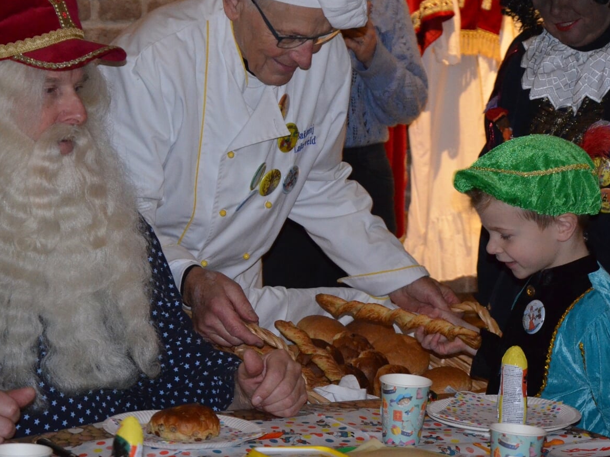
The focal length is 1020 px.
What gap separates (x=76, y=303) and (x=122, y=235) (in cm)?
19

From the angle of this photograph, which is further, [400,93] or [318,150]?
[400,93]

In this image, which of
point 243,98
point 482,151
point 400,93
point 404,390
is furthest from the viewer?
point 400,93

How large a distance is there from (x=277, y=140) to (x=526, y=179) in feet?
2.52

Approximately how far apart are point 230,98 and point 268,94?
0.11m

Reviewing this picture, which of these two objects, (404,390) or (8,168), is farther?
(8,168)

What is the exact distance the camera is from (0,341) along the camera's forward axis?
7.04 feet

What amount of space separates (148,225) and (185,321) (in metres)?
0.26

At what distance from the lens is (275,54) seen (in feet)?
8.95

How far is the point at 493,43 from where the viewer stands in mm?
5235

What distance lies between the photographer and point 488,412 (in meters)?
2.03

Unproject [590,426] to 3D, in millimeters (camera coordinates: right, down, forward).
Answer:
(650, 452, 2306)

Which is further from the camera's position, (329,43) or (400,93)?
(400,93)

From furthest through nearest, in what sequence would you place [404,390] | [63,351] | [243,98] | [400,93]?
1. [400,93]
2. [243,98]
3. [63,351]
4. [404,390]

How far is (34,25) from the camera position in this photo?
7.26 feet

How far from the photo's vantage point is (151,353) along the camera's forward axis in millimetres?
2261

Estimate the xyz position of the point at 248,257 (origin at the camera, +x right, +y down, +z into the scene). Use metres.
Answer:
(-0.17, 0.09, 3.04)

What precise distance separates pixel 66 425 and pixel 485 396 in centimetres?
88

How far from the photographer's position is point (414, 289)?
9.70ft

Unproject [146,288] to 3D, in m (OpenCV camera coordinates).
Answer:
(-0.36, 0.14, 2.34)

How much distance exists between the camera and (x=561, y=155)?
247cm

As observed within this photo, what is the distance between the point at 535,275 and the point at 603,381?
0.38m

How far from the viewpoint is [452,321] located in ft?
9.24
